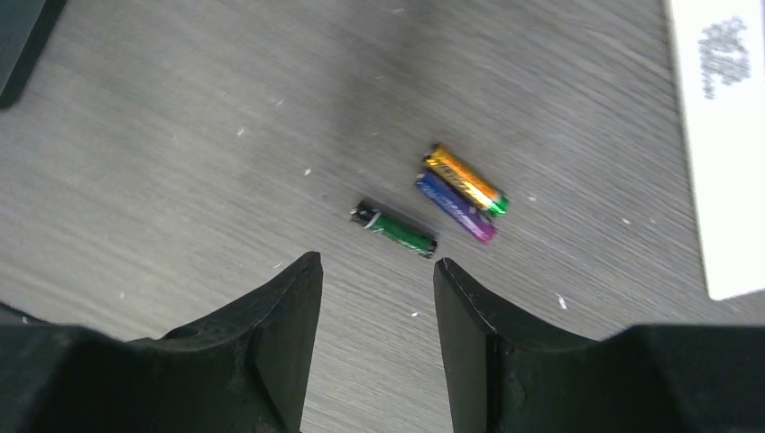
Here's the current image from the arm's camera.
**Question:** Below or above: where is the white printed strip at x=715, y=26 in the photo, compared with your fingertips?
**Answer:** Above

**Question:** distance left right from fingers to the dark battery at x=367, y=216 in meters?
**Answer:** 0.005 m to the left

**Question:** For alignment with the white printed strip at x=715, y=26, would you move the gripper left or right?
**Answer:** Right

